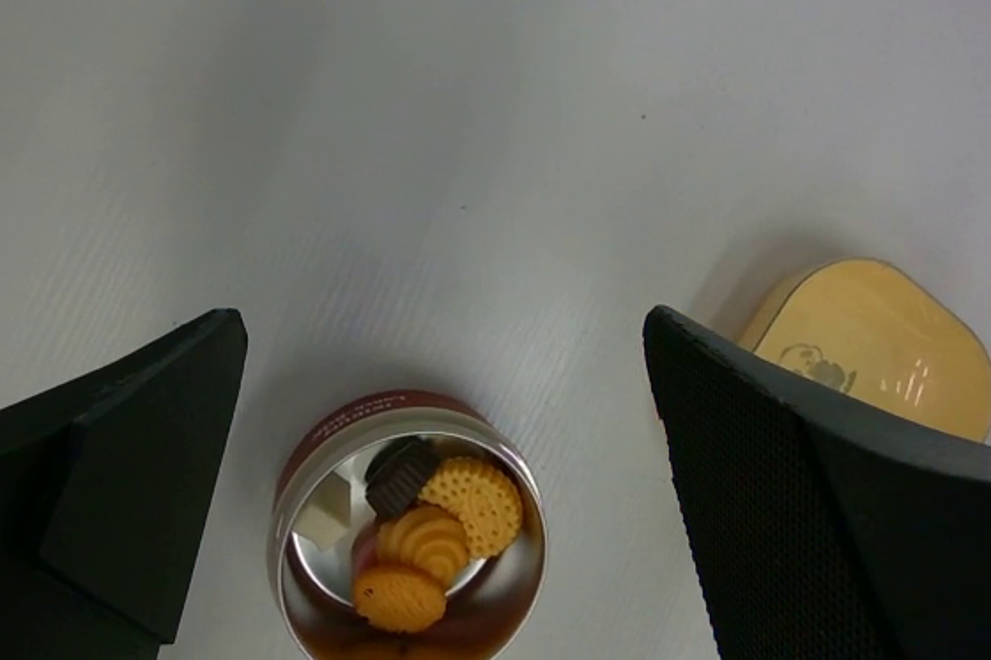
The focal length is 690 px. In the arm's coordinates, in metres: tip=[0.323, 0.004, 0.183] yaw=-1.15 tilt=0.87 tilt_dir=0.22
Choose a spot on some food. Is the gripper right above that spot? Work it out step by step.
Food: pixel (399, 598)
Going straight down, the gripper lands at: (357, 270)
Error right in the picture ≈ 0.012 m
Error up in the picture ≈ -0.137 m
Picture right, in the arm's axes = (cos(yaw), sin(yaw)) = (cos(-1.15), sin(-1.15)) = (0.408, -0.913)
Picture up, in the arm's axes = (-sin(yaw), cos(yaw)) = (0.913, 0.408)
Move = error right × picture right + error up × picture up = 0.012 × (0.408, -0.913) + (-0.137) × (0.913, 0.408) = (-0.120, -0.067) m
Target = tip + move = (0.323, 0.004) + (-0.120, -0.067) = (0.203, -0.063) m
Distance to move = √((-0.120)² + (-0.067)²) = 0.137 m
Lined up (within 0.02 m)? 0.137 ≥ 0.02, so no
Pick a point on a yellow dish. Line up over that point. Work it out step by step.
Yellow dish: pixel (852, 324)
Going straight down, the gripper lands at: (357, 270)
Error right in the picture ≈ 0.256 m
Error up in the picture ≈ -0.032 m
Picture right, in the arm's axes = (cos(yaw), sin(yaw)) = (cos(-1.15), sin(-1.15)) = (0.408, -0.913)
Picture up, in the arm's axes = (-sin(yaw), cos(yaw)) = (0.913, 0.408)
Move = error right × picture right + error up × picture up = 0.256 × (0.408, -0.913) + (-0.032) × (0.913, 0.408) = (0.075, -0.247) m
Target = tip + move = (0.323, 0.004) + (0.075, -0.247) = (0.398, -0.243) m
Distance to move = √(0.075² + (-0.247)²) = 0.258 m
Lined up before moving (within 0.02 m)? 0.258 ≥ 0.02, so no
